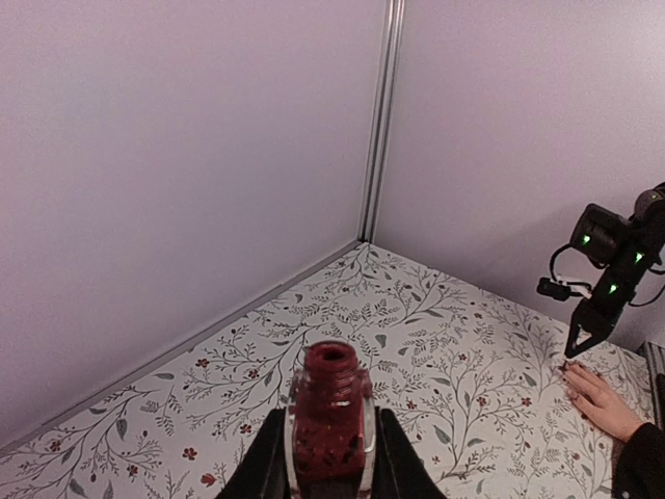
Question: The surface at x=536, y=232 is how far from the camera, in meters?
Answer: 0.640 meters.

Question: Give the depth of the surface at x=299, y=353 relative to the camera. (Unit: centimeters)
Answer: 49.8 centimeters.

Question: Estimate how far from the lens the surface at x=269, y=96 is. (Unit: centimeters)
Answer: 49.2 centimeters.

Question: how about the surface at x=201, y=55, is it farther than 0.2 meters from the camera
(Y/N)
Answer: Y.

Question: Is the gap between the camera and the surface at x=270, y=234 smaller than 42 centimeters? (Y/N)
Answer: N.

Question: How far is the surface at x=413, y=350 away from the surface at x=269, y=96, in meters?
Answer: 0.444 meters.

